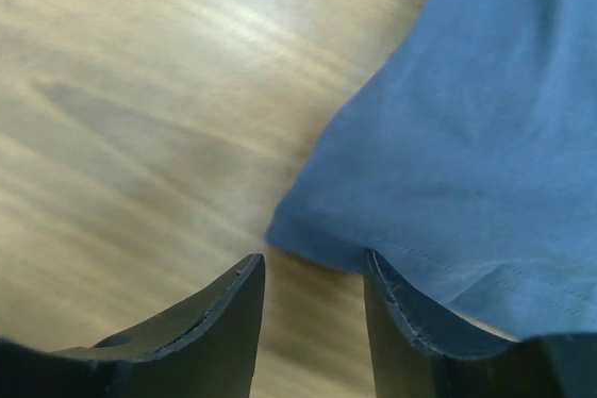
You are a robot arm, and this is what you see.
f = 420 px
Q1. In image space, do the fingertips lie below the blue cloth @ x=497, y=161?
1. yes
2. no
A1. 1. yes

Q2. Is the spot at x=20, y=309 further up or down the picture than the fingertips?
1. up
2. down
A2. 2. down

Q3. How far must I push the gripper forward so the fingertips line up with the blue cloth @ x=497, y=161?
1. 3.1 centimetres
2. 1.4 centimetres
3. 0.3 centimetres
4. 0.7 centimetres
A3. 1. 3.1 centimetres

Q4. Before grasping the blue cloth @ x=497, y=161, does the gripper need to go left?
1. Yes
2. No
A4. 2. No

